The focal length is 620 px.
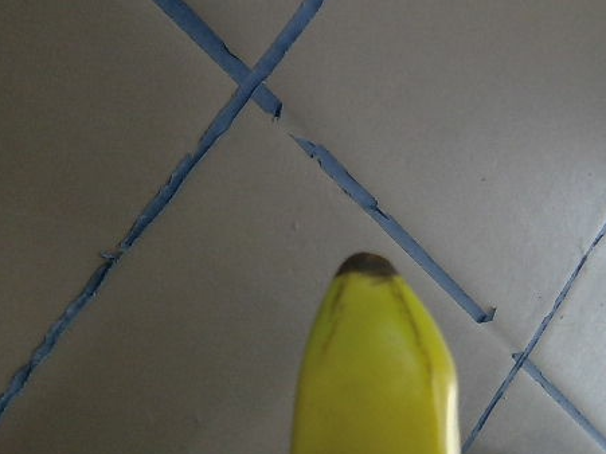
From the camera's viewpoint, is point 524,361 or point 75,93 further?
point 524,361

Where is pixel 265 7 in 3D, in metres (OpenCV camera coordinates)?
(-0.019, -0.109, 0.307)

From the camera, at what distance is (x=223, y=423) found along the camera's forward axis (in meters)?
0.38

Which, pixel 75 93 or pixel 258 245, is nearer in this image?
pixel 75 93

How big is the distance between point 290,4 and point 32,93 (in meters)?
0.13

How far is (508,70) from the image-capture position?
0.43m

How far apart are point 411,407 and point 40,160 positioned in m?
0.18

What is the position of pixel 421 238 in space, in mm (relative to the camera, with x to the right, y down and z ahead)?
(82, 8, 433)

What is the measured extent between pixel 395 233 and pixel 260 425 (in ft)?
0.49

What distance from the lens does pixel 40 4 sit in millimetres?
250

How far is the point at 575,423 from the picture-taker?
2.250ft

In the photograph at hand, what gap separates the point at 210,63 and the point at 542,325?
0.42 metres

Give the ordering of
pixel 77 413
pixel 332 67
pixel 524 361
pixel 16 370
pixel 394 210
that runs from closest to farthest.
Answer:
pixel 16 370 → pixel 77 413 → pixel 332 67 → pixel 394 210 → pixel 524 361

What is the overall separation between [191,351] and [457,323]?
0.23 metres

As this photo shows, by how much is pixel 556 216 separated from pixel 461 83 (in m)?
0.18

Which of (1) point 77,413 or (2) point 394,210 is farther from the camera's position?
(2) point 394,210

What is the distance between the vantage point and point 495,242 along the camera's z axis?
1.599 feet

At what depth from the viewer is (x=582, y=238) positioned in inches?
22.28

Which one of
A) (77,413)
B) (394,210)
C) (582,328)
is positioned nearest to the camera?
(77,413)

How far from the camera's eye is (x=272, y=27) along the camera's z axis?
0.31m

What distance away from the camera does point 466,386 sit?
0.53m

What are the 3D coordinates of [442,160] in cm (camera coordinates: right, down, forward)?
(9.5, -4.5, 42.1)

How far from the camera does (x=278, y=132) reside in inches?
13.24
